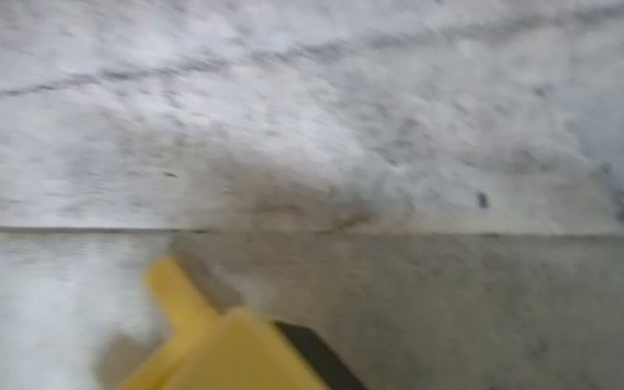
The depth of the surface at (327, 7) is 11 cm.
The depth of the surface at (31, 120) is 14 cm.
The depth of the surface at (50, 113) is 13 cm.
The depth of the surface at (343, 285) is 14 cm.
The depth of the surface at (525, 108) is 12 cm.
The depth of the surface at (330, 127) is 13 cm.
